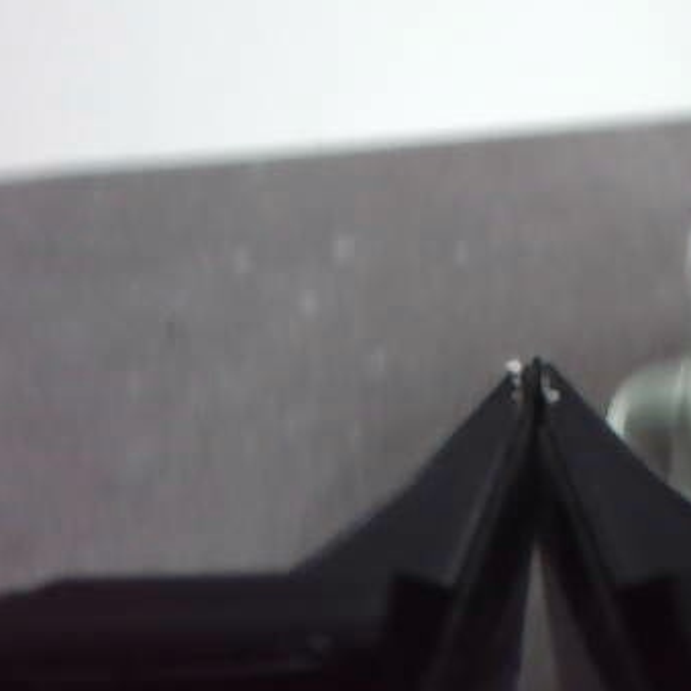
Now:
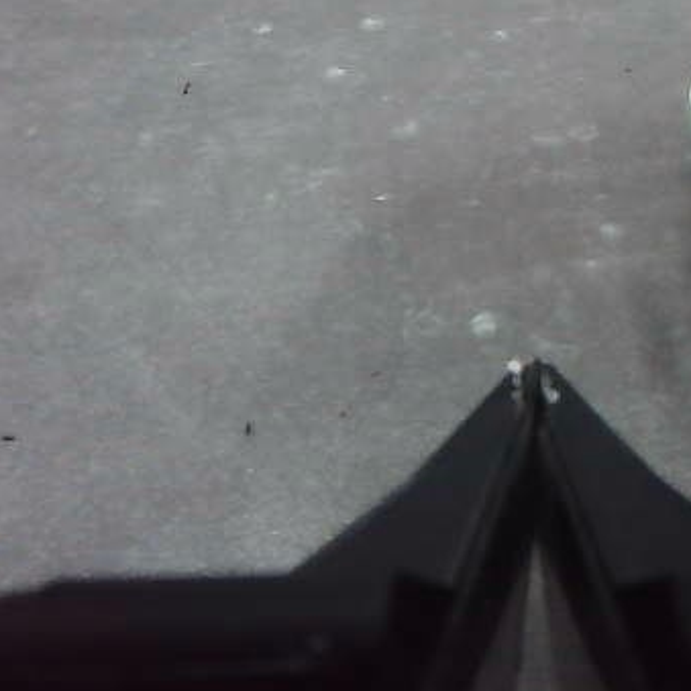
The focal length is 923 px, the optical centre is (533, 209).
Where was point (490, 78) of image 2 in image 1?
[452, 303]
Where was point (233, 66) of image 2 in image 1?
[214, 302]
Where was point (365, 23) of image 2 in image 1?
[337, 251]
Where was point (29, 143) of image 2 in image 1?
[24, 397]
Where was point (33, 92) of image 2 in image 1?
[27, 341]
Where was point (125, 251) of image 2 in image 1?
[116, 510]
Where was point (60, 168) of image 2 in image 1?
[53, 422]
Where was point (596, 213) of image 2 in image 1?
hidden
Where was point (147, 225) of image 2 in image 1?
[136, 480]
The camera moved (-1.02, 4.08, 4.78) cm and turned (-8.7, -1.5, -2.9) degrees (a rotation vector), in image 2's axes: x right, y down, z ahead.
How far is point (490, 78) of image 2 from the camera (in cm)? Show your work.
Same point in image 1: (452, 303)
Lens distortion: small
Corrected for the turn = (452, 303) rotated by (8.7, 1.5, 2.9) degrees = (475, 159)
Disparity in y = 159 − 78 = 81 px
Pixels from centre = 159 − 209 = -50 px
Depth = (focal length × move down − pixels from centre × move ahead) / disparity = (923 × 4.08 − (-50) × 4.78) / 81 = (3765.84 − (-239)) / 81 = 4004.84 / 81 = 49.4 cm
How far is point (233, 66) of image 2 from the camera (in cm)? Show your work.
Same point in image 1: (214, 302)
Lens distortion: small
Corrected for the turn = (214, 302) rotated by (8.7, 1.5, 2.9) degrees = (241, 146)
Disparity in y = 146 − 66 = 80 px
Pixels from centre = 146 − 209 = -63 px
Depth = (focal length × move down − pixels from centre × move ahead) / disparity = (923 × 4.08 − (-63) × 4.78) / 80 = (3765.84 − (-301.14)) / 80 = 4066.98 / 80 = 50.8 cm
